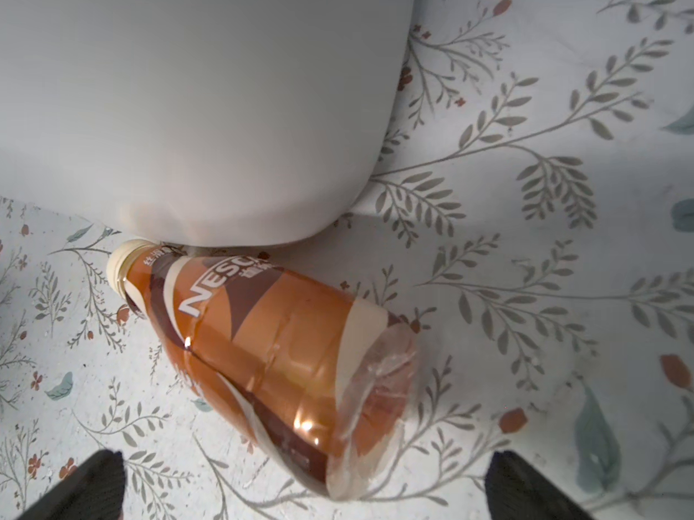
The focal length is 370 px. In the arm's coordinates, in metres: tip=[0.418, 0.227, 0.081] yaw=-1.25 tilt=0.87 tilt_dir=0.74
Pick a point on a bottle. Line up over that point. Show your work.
Bottle: at (298, 358)
Where the gripper would land: (312, 467)
Error right in the picture ≈ -0.003 m
Error up in the picture ≈ 0.026 m
Picture right, in the arm's axes = (cos(yaw), sin(yaw)) = (cos(-1.25), sin(-1.25)) = (0.315, -0.949)
Picture up, in the arm's axes = (-sin(yaw), cos(yaw)) = (0.949, 0.315)
Move = error right × picture right + error up × picture up = -0.003 × (0.315, -0.949) + 0.026 × (0.949, 0.315) = (0.024, 0.011) m
Target = tip + move = (0.418, 0.227) + (0.024, 0.011) = (0.442, 0.238) m
Distance to move = √(0.024² + 0.011²) = 0.026 m
Lined up to begin with (within 0.02 m)? 0.026 ≥ 0.02, so no
